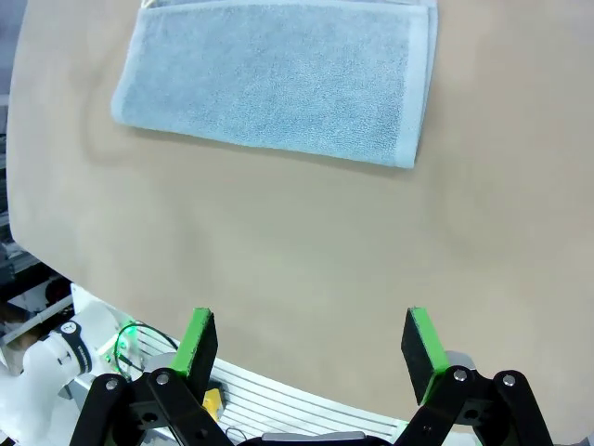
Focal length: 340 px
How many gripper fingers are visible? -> Two gripper fingers.
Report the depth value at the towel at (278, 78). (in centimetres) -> Looks like 31.8 centimeters.
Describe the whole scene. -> A light blue folded towel lies on a beige tabletop near the top of the view. Two black gripper fingers with green pads reach in from the bottom edge. Beyond the table's curved edge, at the lower left, are white robotic equipment, a black cable and a ridged white surface.
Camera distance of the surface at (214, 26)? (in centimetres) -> 32.0 centimeters or so.
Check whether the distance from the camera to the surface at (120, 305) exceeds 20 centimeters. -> yes
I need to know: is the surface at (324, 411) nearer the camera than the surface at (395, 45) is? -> no
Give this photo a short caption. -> Folded blue towel before a robot gripper
